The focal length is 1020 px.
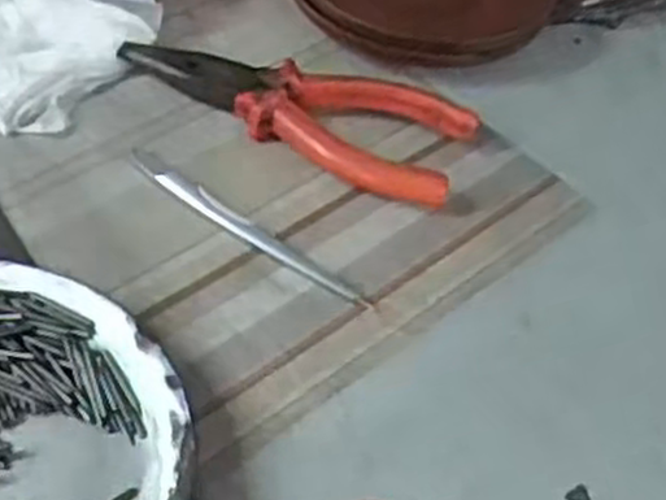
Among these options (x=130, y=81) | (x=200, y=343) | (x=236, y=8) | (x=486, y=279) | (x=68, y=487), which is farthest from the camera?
(x=236, y=8)

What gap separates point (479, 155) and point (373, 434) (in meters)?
0.140

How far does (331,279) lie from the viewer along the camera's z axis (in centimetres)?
34.7

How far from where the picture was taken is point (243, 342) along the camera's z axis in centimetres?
32.5

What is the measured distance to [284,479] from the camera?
11.61 inches

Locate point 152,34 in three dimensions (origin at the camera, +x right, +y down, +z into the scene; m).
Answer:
(-0.073, -0.087, 0.406)

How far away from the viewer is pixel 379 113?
15.95 inches

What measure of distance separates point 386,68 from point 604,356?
155 millimetres

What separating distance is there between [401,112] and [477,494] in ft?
0.518

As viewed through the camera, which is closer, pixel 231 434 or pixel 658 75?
pixel 231 434

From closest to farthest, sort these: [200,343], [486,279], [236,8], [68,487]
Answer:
1. [68,487]
2. [200,343]
3. [486,279]
4. [236,8]

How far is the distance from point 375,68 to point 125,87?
0.106m

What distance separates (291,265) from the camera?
0.348m

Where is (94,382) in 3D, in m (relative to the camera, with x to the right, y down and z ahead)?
(-0.071, 0.039, 0.296)

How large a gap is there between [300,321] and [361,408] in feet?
0.120

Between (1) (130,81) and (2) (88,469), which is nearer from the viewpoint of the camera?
(2) (88,469)

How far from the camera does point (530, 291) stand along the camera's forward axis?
1.181 ft

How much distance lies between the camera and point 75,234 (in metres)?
0.345

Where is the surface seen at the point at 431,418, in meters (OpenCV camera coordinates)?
(0.030, 0.052, 0.317)

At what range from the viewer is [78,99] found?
39.0 centimetres

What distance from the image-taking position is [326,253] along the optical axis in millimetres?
355

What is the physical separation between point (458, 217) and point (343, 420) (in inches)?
3.99
